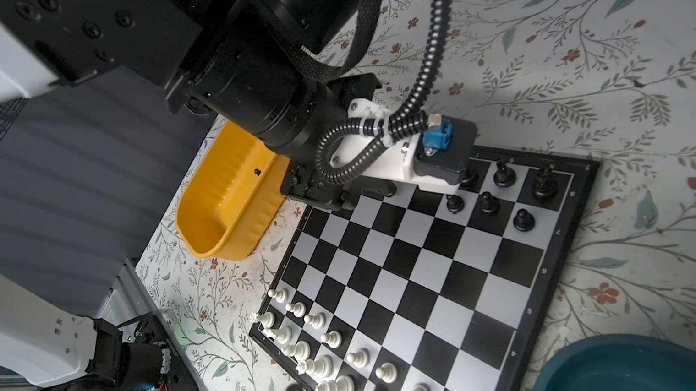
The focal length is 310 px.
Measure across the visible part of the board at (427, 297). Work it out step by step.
Actual size ≈ 27.4 cm
Edge pixels: (288, 247), (535, 337)
Size in pixels = √((535 - 288)² + (337 - 247)²) = 263 px
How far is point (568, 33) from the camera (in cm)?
30.7
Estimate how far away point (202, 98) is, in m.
0.176
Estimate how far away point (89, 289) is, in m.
0.667
